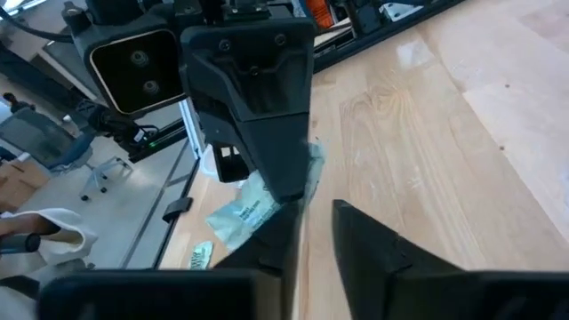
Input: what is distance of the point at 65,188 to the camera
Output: approximately 412.9 cm
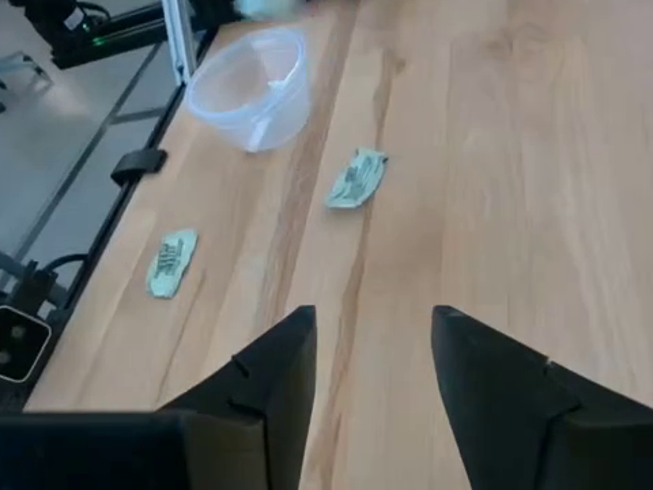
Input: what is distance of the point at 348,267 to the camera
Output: approximately 27.3 cm
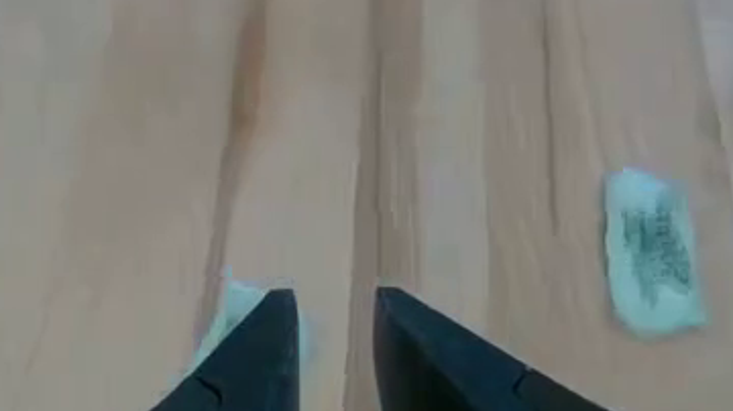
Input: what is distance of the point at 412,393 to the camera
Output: approximately 8.7 cm
